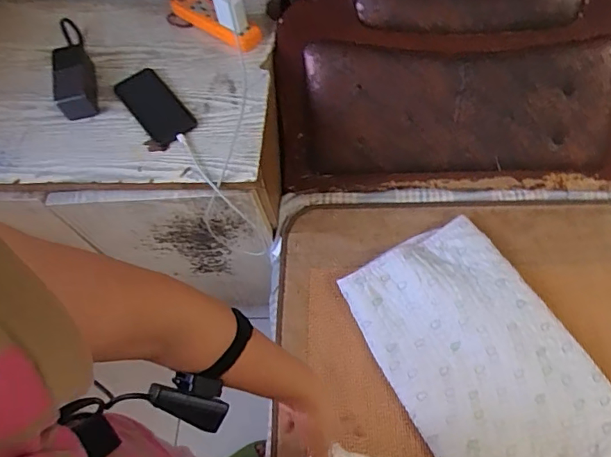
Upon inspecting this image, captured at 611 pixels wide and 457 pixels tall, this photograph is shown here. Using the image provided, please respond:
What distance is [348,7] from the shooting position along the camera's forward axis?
0.900 m

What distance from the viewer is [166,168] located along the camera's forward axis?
0.817 metres

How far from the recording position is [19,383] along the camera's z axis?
0.235 meters

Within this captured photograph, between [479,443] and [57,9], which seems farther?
[57,9]

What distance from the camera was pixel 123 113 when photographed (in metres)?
0.880

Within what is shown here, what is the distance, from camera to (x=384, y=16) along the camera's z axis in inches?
35.56

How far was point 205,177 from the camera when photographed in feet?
2.623

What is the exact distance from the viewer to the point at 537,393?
0.790 metres

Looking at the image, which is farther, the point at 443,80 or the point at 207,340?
the point at 443,80

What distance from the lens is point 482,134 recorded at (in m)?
0.950

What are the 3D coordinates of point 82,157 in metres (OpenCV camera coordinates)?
(-0.366, -0.117, 0.836)

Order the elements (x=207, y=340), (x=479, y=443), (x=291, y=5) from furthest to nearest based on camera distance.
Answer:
(x=291, y=5), (x=479, y=443), (x=207, y=340)

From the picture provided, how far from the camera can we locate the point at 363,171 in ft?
3.322

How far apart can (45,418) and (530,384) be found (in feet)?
2.514

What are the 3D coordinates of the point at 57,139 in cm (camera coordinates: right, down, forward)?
(-41.6, -15.0, 85.9)

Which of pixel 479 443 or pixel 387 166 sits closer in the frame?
pixel 479 443

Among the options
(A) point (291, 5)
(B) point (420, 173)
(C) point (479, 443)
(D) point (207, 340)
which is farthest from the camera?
(B) point (420, 173)

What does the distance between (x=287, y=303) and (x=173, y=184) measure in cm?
30.3

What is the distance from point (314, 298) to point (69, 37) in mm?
664

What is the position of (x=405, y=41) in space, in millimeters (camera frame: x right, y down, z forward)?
(192, -356, 913)

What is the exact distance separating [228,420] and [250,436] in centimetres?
7.9

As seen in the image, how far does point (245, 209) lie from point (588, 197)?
0.705m

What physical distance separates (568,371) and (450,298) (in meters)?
0.231
